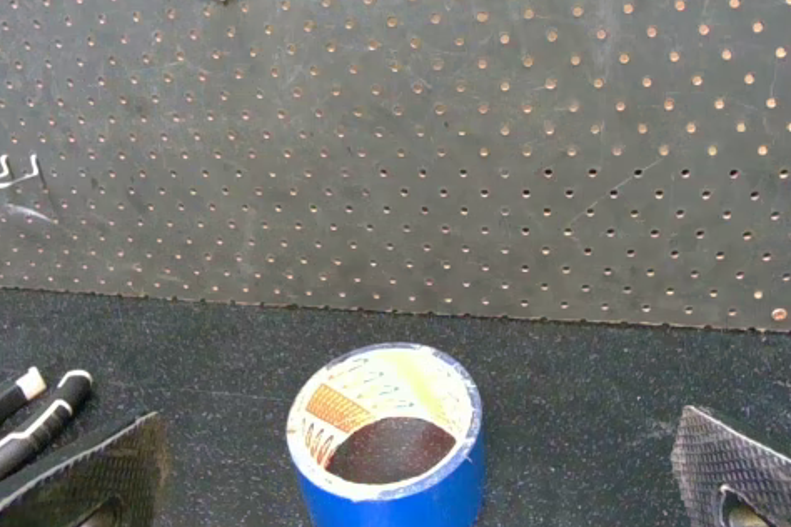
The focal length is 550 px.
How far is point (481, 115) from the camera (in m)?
0.327
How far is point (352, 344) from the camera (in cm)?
37.4
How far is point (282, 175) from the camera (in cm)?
37.3
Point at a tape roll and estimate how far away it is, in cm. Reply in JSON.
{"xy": [384, 421], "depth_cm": 30.9}
